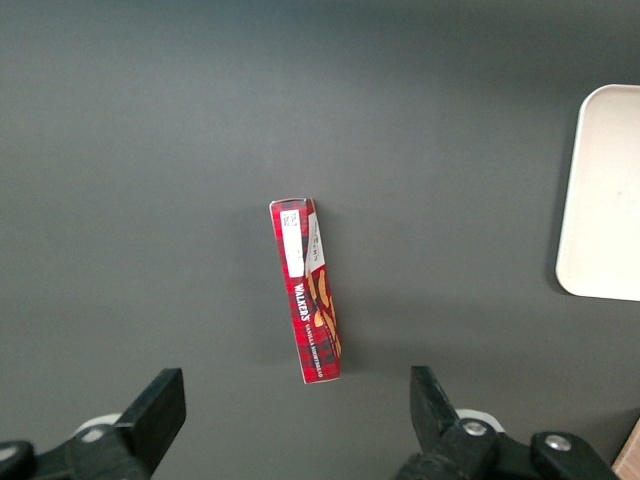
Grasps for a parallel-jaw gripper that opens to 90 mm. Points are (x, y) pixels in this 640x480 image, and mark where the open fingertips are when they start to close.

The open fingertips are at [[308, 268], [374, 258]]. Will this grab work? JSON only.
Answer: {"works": false, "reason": "finger_hits_object"}

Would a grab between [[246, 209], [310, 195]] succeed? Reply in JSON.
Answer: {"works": false, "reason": "slips"}

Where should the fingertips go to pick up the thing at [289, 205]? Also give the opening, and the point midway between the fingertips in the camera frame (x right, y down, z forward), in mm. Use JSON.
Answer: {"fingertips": [[277, 310], [333, 270]], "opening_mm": 84, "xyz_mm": [-21, 54, 463]}

